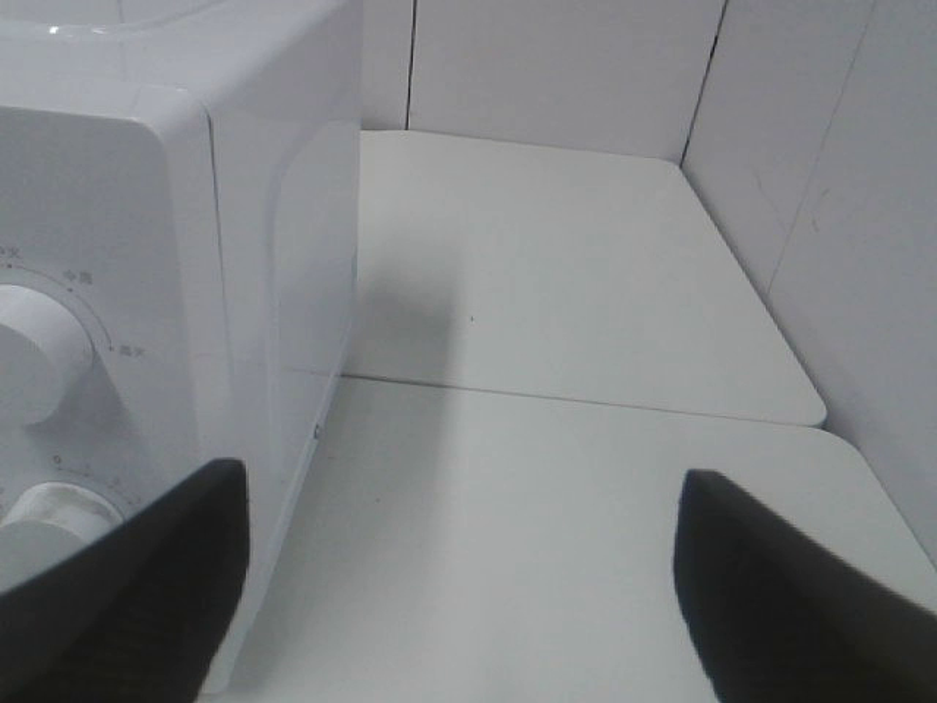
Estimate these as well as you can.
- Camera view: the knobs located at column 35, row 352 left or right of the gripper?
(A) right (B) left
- (B) left
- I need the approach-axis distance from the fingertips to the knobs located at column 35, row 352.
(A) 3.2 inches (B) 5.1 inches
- (A) 3.2 inches
